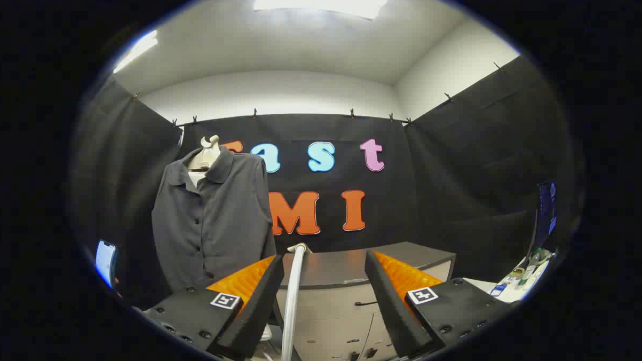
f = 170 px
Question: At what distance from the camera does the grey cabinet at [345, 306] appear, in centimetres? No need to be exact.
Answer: 35

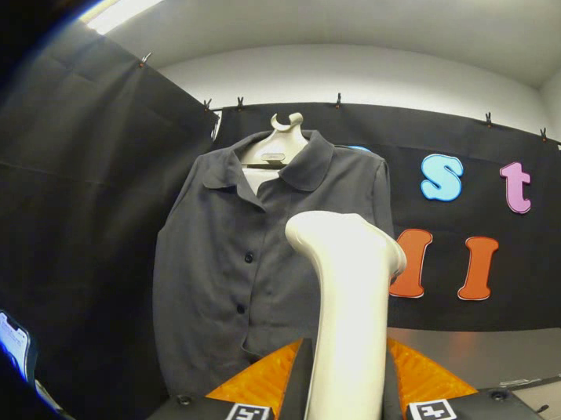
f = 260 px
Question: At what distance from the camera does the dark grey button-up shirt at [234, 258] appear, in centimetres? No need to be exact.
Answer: 44

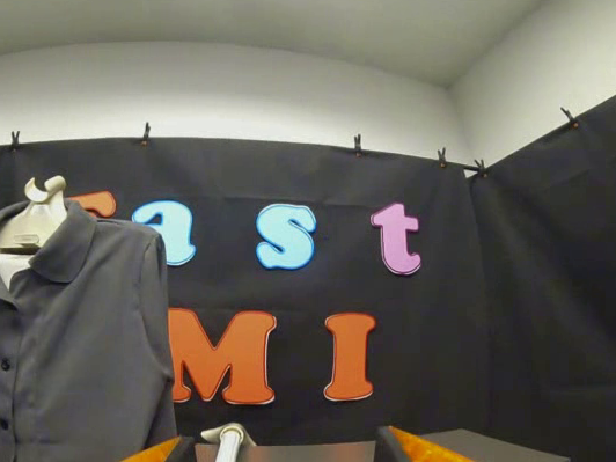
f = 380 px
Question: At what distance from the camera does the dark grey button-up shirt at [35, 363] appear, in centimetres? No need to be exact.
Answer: 37

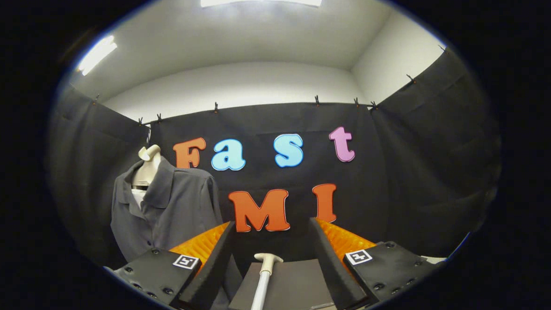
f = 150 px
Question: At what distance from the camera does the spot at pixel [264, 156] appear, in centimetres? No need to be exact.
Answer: 102

